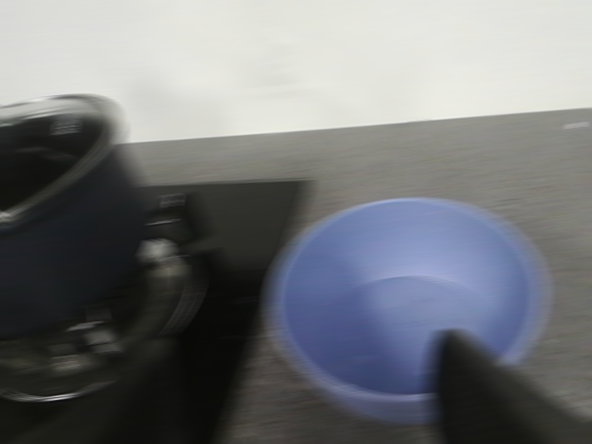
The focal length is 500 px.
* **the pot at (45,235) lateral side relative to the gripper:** left
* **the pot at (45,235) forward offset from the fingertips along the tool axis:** 6.6 inches
